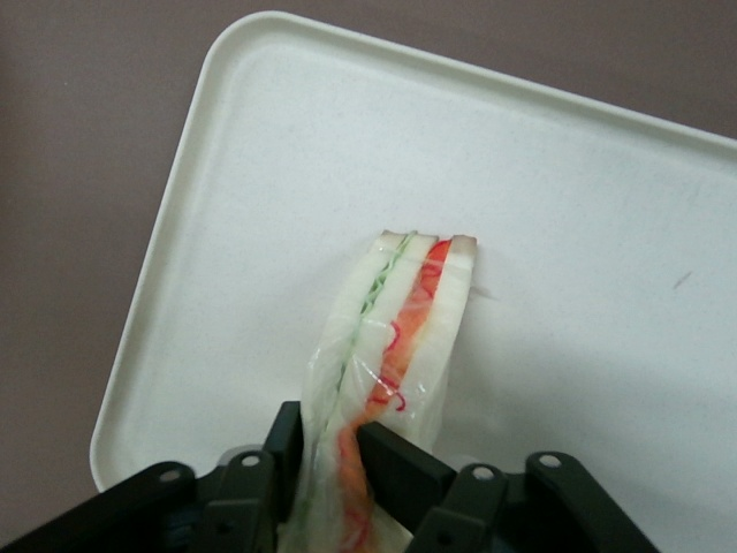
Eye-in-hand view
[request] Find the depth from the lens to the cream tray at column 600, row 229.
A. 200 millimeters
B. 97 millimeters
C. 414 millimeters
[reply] A
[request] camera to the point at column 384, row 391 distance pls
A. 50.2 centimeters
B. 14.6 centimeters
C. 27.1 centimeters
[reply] B
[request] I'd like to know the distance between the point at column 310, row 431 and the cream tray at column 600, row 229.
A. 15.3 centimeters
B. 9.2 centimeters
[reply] A
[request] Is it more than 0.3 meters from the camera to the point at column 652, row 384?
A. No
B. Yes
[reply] A
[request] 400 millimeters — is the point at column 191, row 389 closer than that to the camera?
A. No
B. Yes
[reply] B
